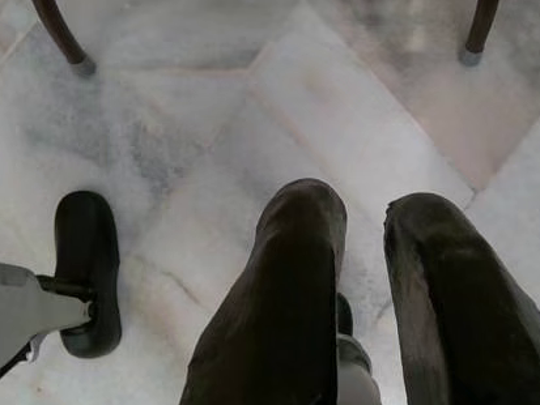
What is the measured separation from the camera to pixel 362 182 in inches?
25.25

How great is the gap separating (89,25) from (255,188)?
0.964ft

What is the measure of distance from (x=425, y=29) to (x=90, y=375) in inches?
23.41

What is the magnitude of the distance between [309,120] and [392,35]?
0.149 meters

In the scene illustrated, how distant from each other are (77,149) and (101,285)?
17.6 centimetres

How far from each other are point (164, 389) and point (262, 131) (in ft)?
1.112

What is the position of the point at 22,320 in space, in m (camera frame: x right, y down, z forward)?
(-0.205, 0.098, 0.468)

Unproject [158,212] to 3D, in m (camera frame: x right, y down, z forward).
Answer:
(-0.136, 0.011, 0.671)

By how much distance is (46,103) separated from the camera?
687 millimetres

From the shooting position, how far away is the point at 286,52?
653 millimetres

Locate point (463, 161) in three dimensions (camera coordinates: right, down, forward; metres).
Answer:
(0.237, -0.051, 0.627)

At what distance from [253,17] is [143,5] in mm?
139

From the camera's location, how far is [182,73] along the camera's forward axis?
66.7 cm

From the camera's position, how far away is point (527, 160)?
61.9 centimetres

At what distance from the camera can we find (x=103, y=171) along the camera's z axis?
679 mm

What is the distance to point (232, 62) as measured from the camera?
660mm

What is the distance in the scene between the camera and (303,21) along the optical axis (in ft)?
2.134

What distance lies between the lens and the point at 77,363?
2.240 feet
